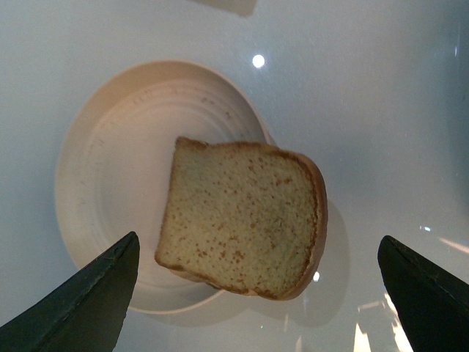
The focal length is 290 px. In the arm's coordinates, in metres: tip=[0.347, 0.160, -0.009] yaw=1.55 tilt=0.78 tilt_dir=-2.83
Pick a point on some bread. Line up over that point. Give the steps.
Bread: pixel (243, 227)
Where the gripper would land: (290, 243)
Error right in the image ≈ -0.033 m
Error up in the image ≈ 0.010 m
Image right, in the arm's axes = (cos(yaw), sin(yaw)) = (cos(1.55), sin(1.55)) = (0.021, 1.000)
Image up, in the arm's axes = (-sin(yaw), cos(yaw)) = (-1.000, 0.021)
Move = error right * image right + error up * image up = -0.033 * (0.021, 1.000) + 0.010 * (-1.000, 0.021) = (-0.011, -0.033) m
Goal = tip + move = (0.347, 0.160) + (-0.011, -0.033) = (0.336, 0.127) m
Length of the move = sqrt((-0.011)^2 + (-0.033)^2) = 0.035 m
Lined up before moving (within 0.02 m)? 0.035 >= 0.02, so no
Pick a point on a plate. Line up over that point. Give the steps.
Plate: pixel (116, 157)
Where the gripper would land: (290, 243)
Error right in the image ≈ -0.176 m
Error up in the image ≈ 0.080 m
Image right, in the arm's axes = (cos(yaw), sin(yaw)) = (cos(1.55), sin(1.55)) = (0.021, 1.000)
Image up, in the arm's axes = (-sin(yaw), cos(yaw)) = (-1.000, 0.021)
Move = error right * image right + error up * image up = -0.176 * (0.021, 1.000) + 0.080 * (-1.000, 0.021) = (-0.084, -0.174) m
Goal = tip + move = (0.347, 0.160) + (-0.084, -0.174) = (0.263, -0.014) m
Length of the move = sqrt((-0.084)^2 + (-0.174)^2) = 0.193 m
Lined up before moving (within 0.02 m)? 0.193 >= 0.02, so no
